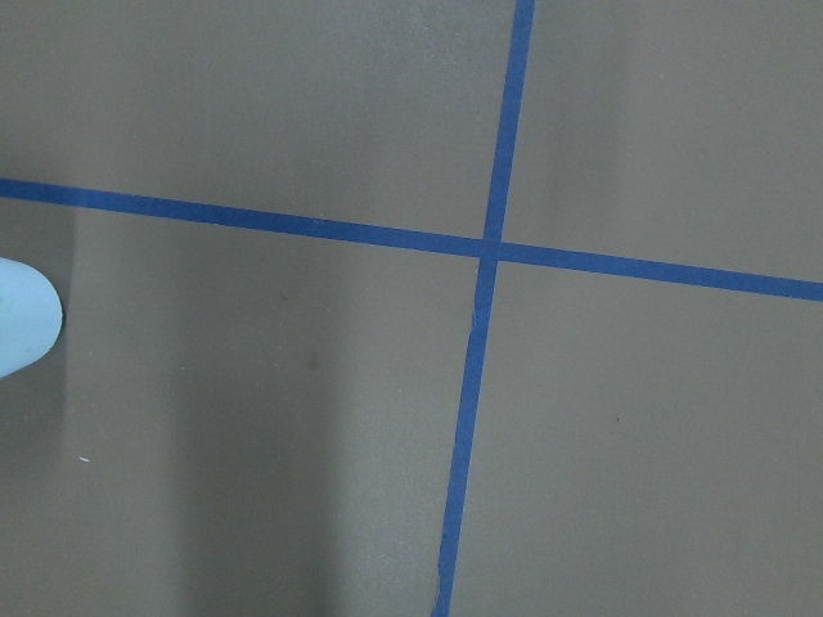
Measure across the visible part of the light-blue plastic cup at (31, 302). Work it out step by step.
Actual size ≈ 4.9 cm
Edge pixels: (31, 268), (31, 363)
Size in the image = 363 - 268 = 95 px
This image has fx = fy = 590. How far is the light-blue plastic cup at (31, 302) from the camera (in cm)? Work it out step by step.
Depth = focal length × actual size / size in the image = 590 × 4.9 / 95 = 30.4 cm
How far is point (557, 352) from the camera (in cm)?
32.8
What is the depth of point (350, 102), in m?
0.316
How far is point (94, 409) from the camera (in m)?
0.327
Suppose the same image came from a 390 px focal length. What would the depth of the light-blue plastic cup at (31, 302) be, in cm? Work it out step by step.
Depth = focal length × actual size / size in the image = 390 × 4.9 / 95 = 20.1 cm
